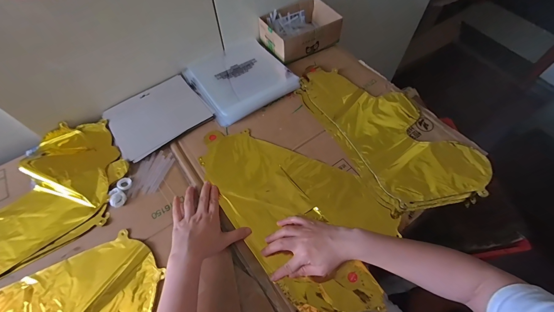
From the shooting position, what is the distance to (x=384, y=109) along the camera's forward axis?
1.977ft

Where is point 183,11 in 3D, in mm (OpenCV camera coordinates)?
(-230, -353, 638)

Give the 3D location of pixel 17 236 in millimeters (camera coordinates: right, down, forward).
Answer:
(-462, 144, 463)

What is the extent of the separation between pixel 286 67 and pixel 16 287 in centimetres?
66.9

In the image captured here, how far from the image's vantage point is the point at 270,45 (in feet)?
2.283

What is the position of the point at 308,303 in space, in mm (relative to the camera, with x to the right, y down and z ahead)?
(51, 234, 414)

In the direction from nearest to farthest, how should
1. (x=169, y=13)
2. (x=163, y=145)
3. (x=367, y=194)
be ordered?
(x=367, y=194) < (x=163, y=145) < (x=169, y=13)

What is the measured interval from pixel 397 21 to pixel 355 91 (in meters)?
0.749

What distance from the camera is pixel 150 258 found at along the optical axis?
43.6cm

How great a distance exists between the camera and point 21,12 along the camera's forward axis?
493 mm

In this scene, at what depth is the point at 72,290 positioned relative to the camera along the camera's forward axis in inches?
16.37

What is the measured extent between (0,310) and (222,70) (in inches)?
23.63

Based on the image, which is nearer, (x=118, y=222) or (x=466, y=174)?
(x=118, y=222)

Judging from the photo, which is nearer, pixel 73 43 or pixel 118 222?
pixel 118 222

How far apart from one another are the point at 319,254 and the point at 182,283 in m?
0.202

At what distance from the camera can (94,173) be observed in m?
0.514

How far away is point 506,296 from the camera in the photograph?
1.076 ft

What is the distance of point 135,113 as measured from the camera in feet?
1.959

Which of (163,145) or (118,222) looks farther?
(163,145)

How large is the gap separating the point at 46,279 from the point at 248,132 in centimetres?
43.0

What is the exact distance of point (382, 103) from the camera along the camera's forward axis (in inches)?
23.99

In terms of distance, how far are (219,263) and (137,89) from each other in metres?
0.494

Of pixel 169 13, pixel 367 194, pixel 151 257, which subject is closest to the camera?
pixel 151 257
